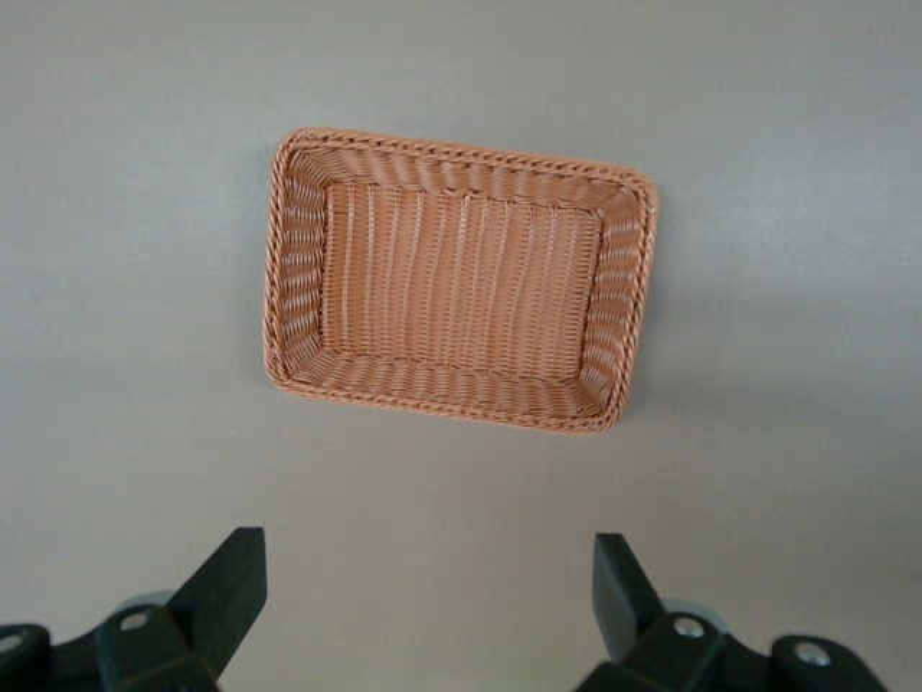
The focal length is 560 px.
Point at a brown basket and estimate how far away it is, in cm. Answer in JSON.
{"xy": [450, 280], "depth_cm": 56.5}
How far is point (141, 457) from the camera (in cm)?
62.1
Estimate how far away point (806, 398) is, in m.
0.576
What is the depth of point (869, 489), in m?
0.591
